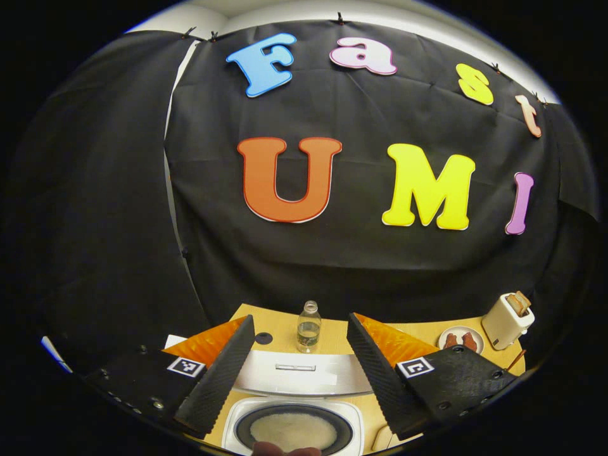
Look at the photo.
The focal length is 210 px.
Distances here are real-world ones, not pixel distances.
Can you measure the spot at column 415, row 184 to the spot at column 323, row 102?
411 mm
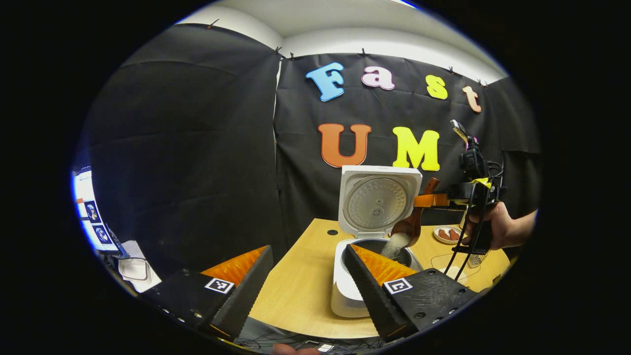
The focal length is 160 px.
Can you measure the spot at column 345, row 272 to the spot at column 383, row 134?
867 mm
